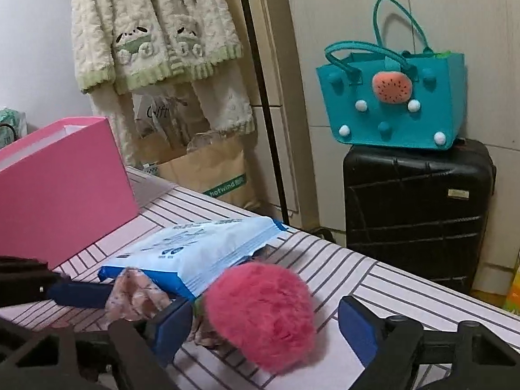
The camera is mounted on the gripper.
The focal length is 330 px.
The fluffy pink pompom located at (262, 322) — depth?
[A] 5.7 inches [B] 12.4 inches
A
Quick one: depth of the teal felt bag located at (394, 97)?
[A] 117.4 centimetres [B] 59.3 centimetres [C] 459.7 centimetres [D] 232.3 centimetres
B
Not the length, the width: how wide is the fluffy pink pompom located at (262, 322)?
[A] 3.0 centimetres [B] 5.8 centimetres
B
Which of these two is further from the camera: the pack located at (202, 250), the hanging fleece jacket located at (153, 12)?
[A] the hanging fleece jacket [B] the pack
A
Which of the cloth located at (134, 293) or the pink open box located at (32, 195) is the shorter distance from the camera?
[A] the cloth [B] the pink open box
A
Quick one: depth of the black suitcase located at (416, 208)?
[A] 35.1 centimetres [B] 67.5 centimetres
B
